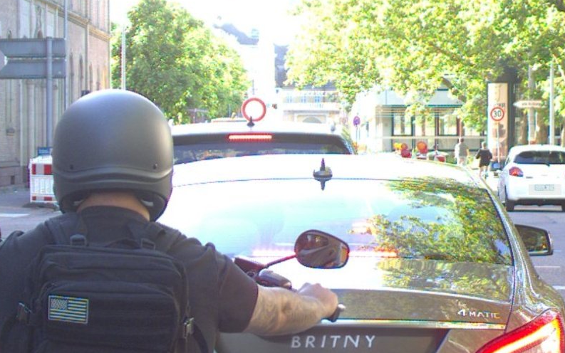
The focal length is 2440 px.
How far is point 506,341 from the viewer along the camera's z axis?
801 cm

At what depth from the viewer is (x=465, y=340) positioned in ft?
26.1

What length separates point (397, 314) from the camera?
7941 millimetres

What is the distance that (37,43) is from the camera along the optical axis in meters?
64.9

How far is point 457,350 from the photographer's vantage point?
789 cm

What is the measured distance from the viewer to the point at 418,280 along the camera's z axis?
8108 millimetres

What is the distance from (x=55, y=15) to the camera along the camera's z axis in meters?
74.3

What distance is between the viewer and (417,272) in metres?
8.09
